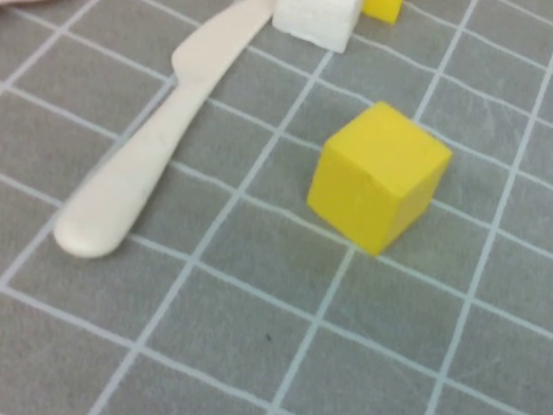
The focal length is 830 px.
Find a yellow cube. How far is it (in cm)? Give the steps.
Location: (381, 180)
Edges: (337, 229), (413, 123)
Size in the image = √((413 − 337)² + (229 − 123)²) = 130 px
Physical size ≈ 4.8 cm
Depth = focal length × physical size ÷ size in the image = 830 × 4.8 ÷ 130 = 30.6 cm
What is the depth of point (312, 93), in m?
0.36
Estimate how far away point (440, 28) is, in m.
0.41
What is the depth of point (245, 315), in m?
0.29
